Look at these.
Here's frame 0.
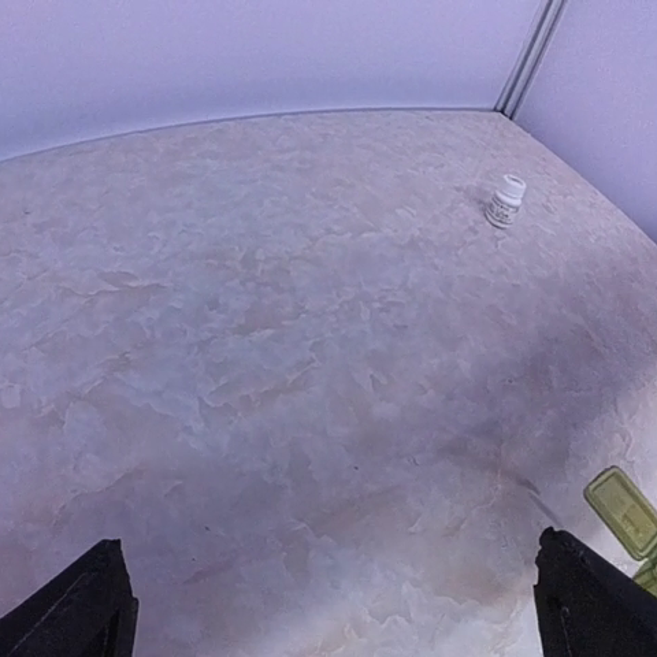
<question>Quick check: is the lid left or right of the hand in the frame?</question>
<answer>right</answer>
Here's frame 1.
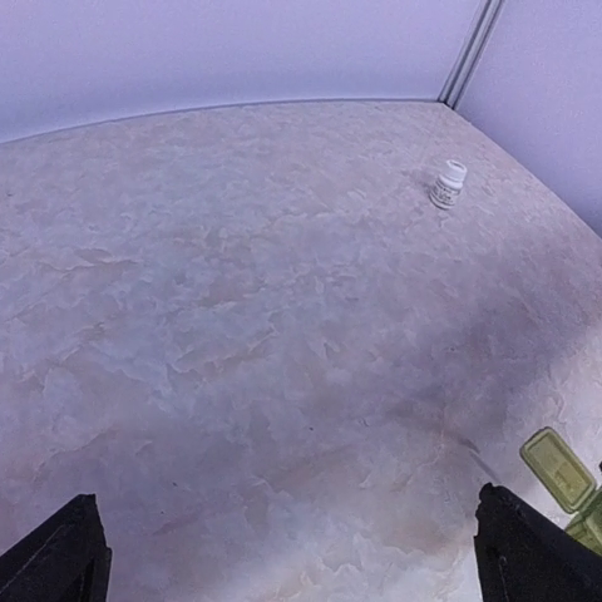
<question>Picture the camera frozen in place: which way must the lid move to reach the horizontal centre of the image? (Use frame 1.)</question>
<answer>left</answer>
